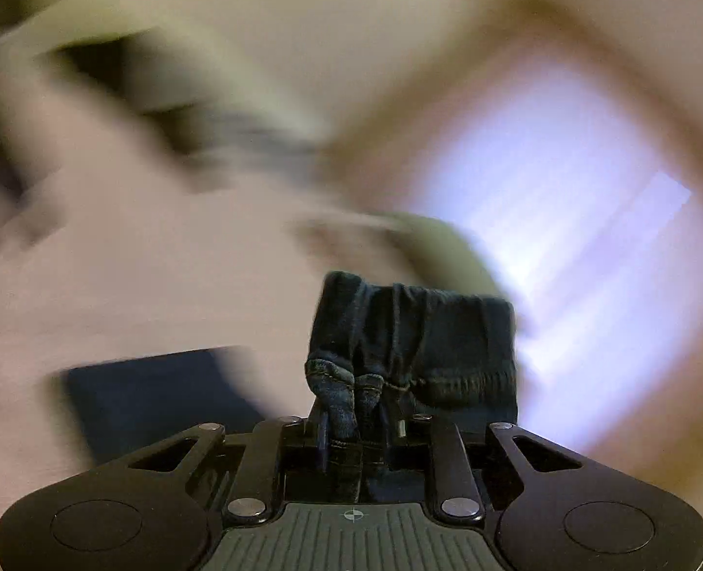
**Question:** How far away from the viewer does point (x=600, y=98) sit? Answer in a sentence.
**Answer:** From where the picture was taken, point (x=600, y=98) is about 134.0 cm away.

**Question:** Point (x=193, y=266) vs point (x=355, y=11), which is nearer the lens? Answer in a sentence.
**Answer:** Between point (x=193, y=266) and point (x=355, y=11), the lens is nearest to point (x=193, y=266).

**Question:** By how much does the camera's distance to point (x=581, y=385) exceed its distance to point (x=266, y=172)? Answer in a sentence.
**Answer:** Depth-wise, point (x=581, y=385) exceeds point (x=266, y=172) by 58.3 cm.

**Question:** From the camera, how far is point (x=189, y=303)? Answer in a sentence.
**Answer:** In camera coordinates, point (x=189, y=303) has a depth of 34.9 cm.

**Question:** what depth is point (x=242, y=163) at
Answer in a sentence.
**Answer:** The distance from the camera to point (x=242, y=163) comes out to 96.6 cm.

